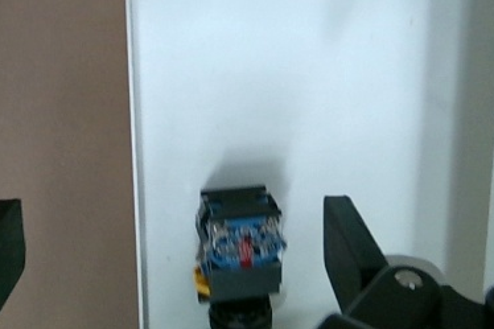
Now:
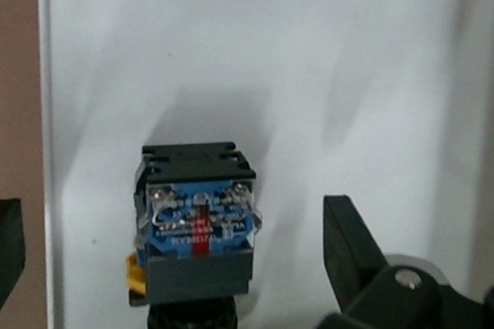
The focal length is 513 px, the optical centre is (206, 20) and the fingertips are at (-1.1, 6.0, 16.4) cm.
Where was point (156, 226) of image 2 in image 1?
[215, 249]
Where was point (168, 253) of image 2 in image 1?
[224, 267]
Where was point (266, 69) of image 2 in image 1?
[286, 132]
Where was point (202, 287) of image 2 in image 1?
[247, 289]
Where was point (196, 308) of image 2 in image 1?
[243, 303]
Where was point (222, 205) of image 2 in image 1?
[259, 233]
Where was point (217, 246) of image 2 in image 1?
[257, 261]
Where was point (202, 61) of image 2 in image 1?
[241, 130]
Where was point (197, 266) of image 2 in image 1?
[244, 275]
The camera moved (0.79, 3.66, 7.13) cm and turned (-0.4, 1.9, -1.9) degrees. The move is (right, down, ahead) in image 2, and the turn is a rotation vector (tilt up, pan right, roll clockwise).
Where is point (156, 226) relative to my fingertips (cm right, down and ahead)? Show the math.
In image 1: (215, 249)
Lens distortion: small
Corrected for the turn = (215, 249) rotated by (0.4, -1.9, 1.9) degrees = (190, 245)
Shift in x = 190 - 156 = 34 px
Pixels from centre = 190 - 206 = -16 px
Depth = (focal length * move right - pixels from centre * move ahead) / shift = (513 * 0.79 - (-16) * 7.13) / 34 = (405.27 - (-114.08)) / 34 = 519.35 / 34 = 15.3 cm
Right of the camera = (x - centre x) * depth / focal length = (156 - 206) * 15.3 / 513 = -1.5 cm
Down from the camera = (y - centre y) * depth / focal length = (226 - 20) * 15.3 / 513 = 6.1 cm
From the fingertips = (right, down, depth) - fingertips = (-1.5, 6.1, 15.3) - (-1.1, 6.0, 16.4) = (-0.4, 0.1, -1.1) cm
Would closing now pinch that exact spot? yes
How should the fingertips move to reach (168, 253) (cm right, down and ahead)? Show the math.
In image 1: (224, 267)
Lens distortion: small
Corrected for the turn = (224, 267) rotated by (0.4, -1.9, 1.9) degrees = (199, 263)
Shift in x = 199 - 168 = 31 px
Pixels from centre = 199 - 206 = -7 px
Depth = (focal length * move right - pixels from centre * move ahead) / shift = (513 * 0.79 - (-7) * 7.13) / 31 = (405.27 - (-49.91)) / 31 = 455.18 / 31 = 14.7 cm
Right of the camera = (x - centre x) * depth / focal length = (168 - 206) * 14.7 / 513 = -1.1 cm
Down from the camera = (y - centre y) * depth / focal length = (253 - 20) * 14.7 / 513 = 6.7 cm
From the fingertips = (right, down, depth) - fingertips = (-1.1, 6.7, 14.7) - (-1.1, 6.0, 16.4) = (0.0, 0.7, -1.7) cm
Would closing now pinch that exact spot? yes
